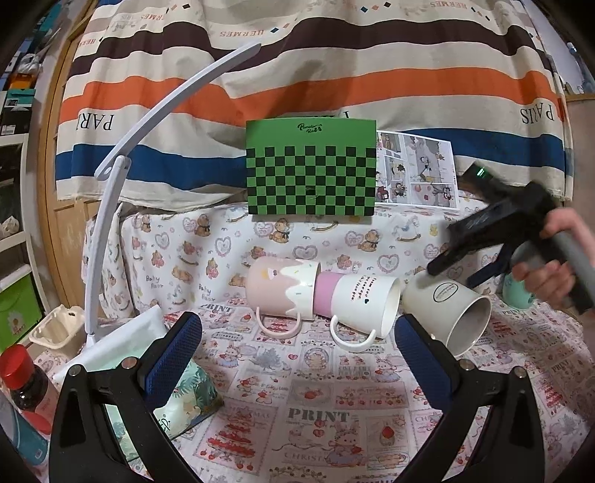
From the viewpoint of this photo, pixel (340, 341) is 24.3cm away.
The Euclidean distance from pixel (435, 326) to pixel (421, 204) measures 26.1cm.
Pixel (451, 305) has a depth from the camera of 20.5cm.
